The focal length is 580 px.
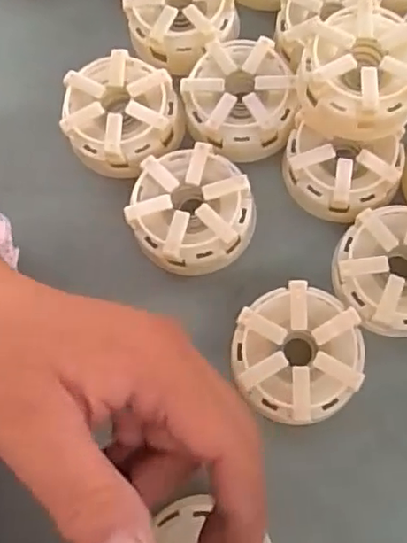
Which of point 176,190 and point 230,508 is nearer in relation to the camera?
point 230,508

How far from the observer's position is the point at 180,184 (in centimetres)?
30.4

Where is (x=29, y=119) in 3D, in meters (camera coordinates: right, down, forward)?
(-0.104, -0.093, 0.357)

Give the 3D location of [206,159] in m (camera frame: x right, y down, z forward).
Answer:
(0.002, -0.060, 0.307)

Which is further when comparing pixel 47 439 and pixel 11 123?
pixel 11 123

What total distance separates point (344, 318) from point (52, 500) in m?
0.149

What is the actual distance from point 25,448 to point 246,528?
8.2 cm

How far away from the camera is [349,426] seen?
289mm

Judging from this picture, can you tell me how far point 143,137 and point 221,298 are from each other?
0.320 ft

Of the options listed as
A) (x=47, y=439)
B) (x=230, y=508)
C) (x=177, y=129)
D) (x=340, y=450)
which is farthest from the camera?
(x=177, y=129)

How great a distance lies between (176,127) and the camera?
33.2cm

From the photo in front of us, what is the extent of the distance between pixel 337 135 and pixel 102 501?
8.01 inches

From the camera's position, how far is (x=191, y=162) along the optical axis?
31.0cm

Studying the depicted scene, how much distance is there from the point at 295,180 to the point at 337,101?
0.163 ft

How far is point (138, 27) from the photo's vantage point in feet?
1.114

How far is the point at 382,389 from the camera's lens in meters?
0.292

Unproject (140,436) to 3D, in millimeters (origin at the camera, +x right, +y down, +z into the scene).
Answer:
(-26, 69, 257)

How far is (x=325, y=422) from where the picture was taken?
291 millimetres

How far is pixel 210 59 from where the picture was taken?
0.327 meters

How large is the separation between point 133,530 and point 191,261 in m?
0.147

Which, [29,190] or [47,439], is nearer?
[47,439]

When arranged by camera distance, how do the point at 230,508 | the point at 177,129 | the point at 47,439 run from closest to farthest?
the point at 47,439
the point at 230,508
the point at 177,129

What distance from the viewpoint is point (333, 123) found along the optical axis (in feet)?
0.951
